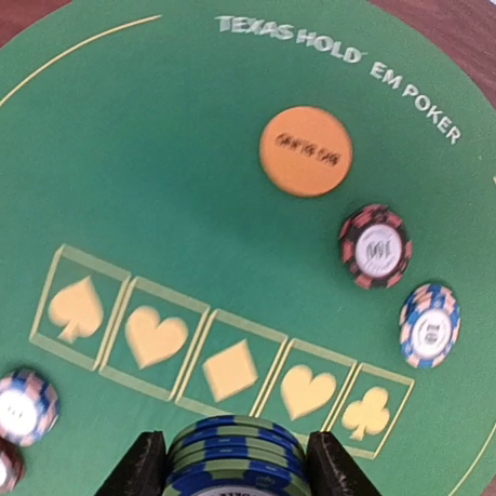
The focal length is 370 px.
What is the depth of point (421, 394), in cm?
20.1
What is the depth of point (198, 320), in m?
0.191
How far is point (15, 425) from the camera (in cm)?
17.3
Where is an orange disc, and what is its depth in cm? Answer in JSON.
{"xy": [305, 143], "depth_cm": 18.7}
